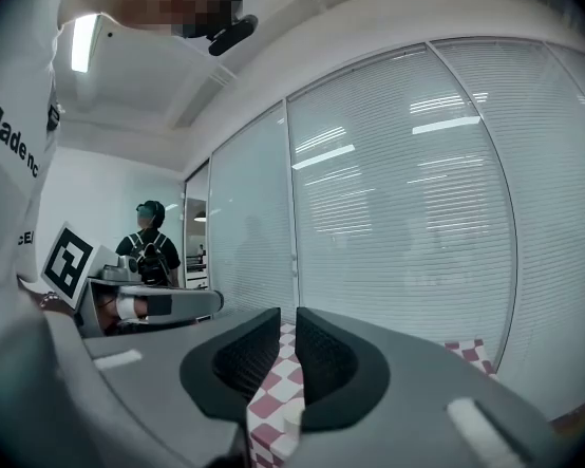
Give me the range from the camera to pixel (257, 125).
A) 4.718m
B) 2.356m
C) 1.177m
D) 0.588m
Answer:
C
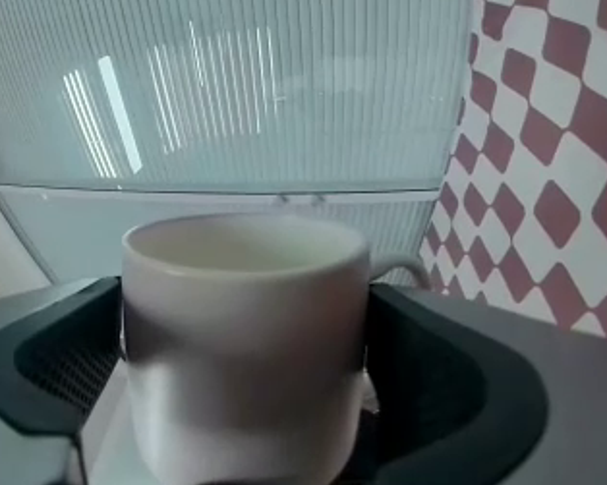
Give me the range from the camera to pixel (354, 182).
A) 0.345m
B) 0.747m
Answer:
B
